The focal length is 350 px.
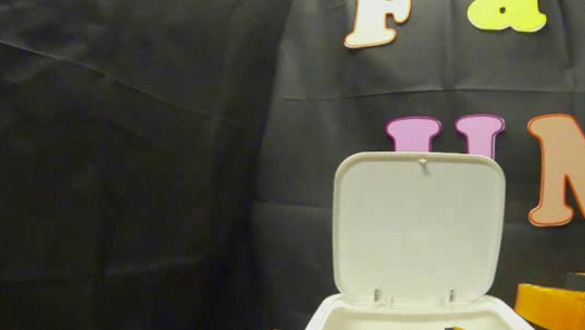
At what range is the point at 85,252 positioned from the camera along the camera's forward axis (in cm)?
49.8

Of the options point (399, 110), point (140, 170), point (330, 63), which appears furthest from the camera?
point (330, 63)

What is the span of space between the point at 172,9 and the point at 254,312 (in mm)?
977

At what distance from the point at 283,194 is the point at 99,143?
609 mm

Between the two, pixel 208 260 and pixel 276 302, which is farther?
pixel 276 302

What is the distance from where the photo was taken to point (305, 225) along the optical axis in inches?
39.41

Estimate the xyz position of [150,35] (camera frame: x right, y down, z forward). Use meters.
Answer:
(-0.301, -0.290, 0.617)

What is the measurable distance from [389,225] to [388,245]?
27 mm

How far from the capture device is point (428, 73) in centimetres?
87.7

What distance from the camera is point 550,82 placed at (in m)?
0.667

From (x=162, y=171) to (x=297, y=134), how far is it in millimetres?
489

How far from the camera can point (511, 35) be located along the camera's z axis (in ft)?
2.416

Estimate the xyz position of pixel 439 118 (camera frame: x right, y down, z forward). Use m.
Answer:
(0.389, -0.144, 0.850)

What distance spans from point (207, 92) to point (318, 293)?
27.48 inches

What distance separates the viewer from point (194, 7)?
2.363 ft

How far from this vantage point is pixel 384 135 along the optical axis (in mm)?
947

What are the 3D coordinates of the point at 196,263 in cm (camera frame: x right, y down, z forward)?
(-23.8, 25.9, 77.3)

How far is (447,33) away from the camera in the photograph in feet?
2.793

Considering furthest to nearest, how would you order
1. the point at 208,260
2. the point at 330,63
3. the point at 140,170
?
the point at 330,63, the point at 208,260, the point at 140,170

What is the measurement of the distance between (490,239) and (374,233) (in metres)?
0.138

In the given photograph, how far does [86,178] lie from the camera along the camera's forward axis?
20.08 inches

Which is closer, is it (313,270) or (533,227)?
(533,227)
